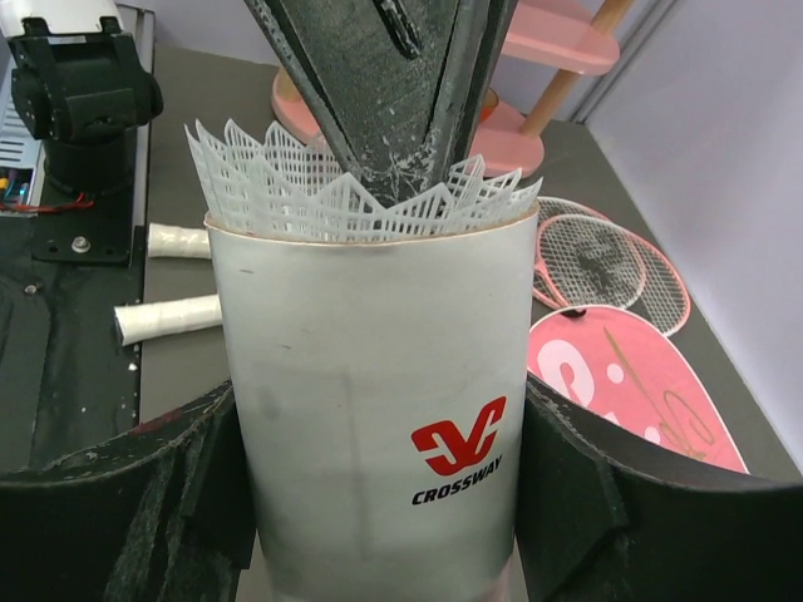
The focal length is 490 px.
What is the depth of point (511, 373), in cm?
9.2
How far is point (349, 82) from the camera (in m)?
0.09
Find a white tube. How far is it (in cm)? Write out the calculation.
Pixel: (141, 322)
Edges: (166, 302), (172, 333)
Size in pixels = sqrt((172 - 166)**2 + (333 - 302)**2) = 32 px
Physical size ~ 2.5 cm
Distance = focal length * physical size / size in pixels = 490 * 2.5 / 32 = 38.3 cm
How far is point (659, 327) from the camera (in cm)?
61.4
